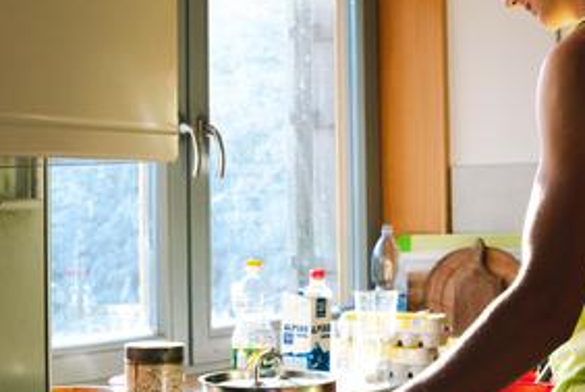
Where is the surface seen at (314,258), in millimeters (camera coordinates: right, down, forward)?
(53, 148, 3058)

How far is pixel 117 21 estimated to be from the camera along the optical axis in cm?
155

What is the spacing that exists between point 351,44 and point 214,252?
29.9 inches

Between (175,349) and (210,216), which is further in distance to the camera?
(210,216)

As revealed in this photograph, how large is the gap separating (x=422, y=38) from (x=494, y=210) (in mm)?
474

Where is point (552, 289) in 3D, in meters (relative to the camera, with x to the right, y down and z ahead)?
(0.28, 0.10, 1.38)

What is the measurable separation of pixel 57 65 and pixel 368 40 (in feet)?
6.03

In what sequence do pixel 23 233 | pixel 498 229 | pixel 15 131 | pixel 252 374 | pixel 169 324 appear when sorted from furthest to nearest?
pixel 498 229 → pixel 169 324 → pixel 252 374 → pixel 23 233 → pixel 15 131

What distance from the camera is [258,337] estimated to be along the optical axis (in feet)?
7.61

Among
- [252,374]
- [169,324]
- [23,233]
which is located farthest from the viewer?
[169,324]

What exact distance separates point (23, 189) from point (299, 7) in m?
1.37

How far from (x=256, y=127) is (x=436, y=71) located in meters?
0.57

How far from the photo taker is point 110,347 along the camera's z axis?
242cm

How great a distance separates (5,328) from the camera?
1767 millimetres

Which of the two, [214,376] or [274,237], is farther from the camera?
[274,237]

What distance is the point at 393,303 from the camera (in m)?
2.68

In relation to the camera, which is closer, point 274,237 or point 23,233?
point 23,233

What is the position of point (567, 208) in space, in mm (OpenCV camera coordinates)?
(302, 14, 1395)

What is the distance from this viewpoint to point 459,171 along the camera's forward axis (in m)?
3.18

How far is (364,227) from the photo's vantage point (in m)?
3.18

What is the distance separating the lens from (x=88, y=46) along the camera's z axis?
151 centimetres

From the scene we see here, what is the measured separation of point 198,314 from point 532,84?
3.45 ft

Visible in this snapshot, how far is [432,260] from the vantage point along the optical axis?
9.92ft
